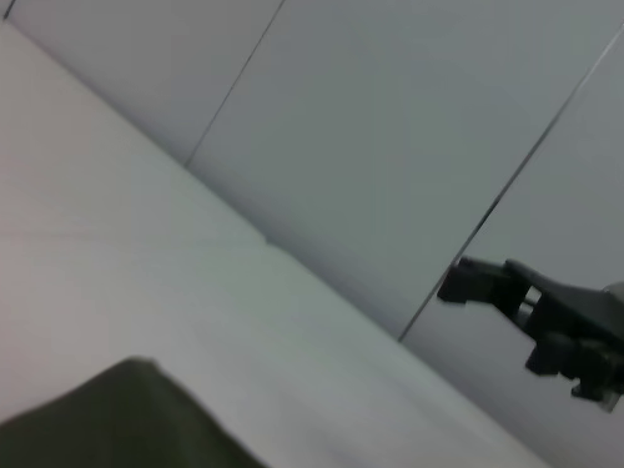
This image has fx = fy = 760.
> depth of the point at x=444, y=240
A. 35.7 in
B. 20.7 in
A
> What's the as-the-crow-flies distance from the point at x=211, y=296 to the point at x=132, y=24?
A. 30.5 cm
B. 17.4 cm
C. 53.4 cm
C
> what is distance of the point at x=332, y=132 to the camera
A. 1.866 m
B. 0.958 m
B
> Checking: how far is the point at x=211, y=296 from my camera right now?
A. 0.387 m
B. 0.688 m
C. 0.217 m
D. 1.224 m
B
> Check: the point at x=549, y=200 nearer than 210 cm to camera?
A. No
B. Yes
B
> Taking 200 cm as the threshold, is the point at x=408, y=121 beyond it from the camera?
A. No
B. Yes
A
